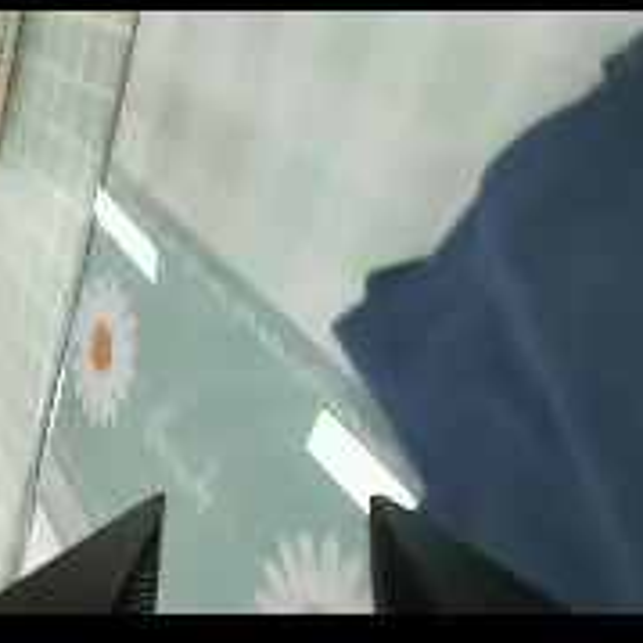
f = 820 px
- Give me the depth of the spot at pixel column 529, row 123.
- ~30.4 cm
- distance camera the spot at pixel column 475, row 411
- ~32.3 cm
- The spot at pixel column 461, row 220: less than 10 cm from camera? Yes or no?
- no
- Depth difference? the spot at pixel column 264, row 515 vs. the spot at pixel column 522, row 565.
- ~14.8 cm
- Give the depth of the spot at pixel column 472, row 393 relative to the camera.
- ~32.5 cm
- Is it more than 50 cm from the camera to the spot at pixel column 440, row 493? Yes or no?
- no
